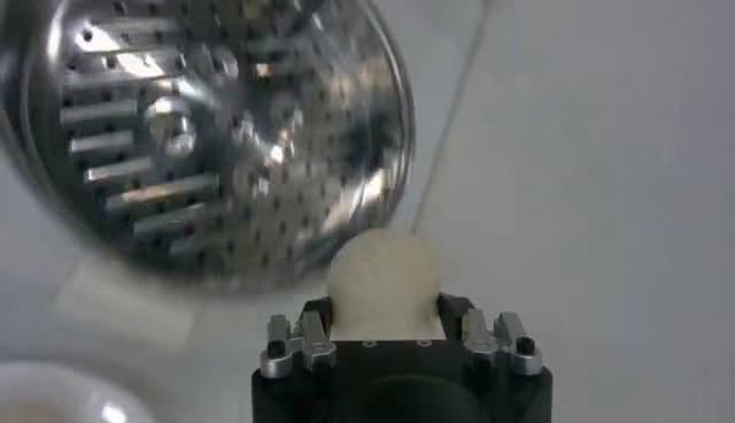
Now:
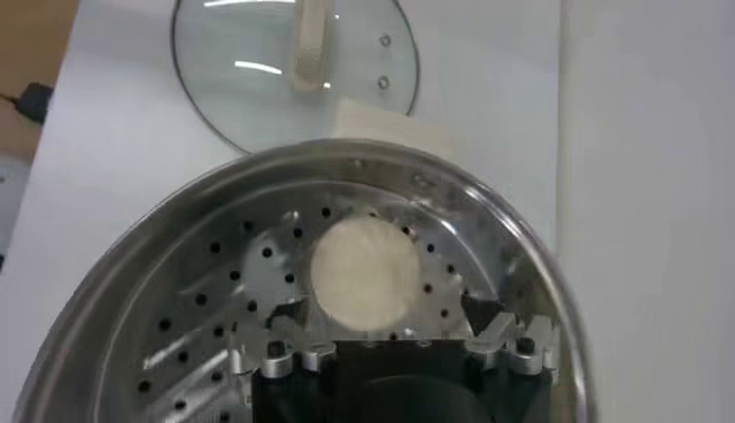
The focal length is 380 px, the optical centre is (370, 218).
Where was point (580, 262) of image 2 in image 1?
[442, 189]
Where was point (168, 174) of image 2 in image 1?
out of view
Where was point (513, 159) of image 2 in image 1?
[416, 98]
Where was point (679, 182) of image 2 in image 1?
[526, 163]
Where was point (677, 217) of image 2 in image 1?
[517, 186]
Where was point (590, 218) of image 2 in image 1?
[458, 162]
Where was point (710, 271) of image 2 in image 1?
[529, 232]
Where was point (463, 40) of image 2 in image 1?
out of view
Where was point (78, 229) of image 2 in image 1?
out of view
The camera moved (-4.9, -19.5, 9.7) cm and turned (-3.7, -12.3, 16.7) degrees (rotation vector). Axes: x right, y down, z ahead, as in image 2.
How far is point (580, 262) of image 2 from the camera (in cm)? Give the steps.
Same point in image 1: (442, 189)
Lens distortion: small
With the camera's turn undone = (442, 189) rotated by (3.7, 12.3, -16.7) degrees = (515, 128)
Parallax in y = 128 - 262 = -134 px
Pixels from centre = 128 - 218 = -90 px
Depth = (focal length * move down - pixels from centre * move ahead) / parallax = (380 * (-19.5) - (-90) * 9.7) / (-134) = (-7410 - (-873)) / (-134) = -6537 / (-134) = 48.8 cm
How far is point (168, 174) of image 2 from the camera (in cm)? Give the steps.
Same point in image 1: out of view, so can't triangulate
Depth: about 38.4 cm
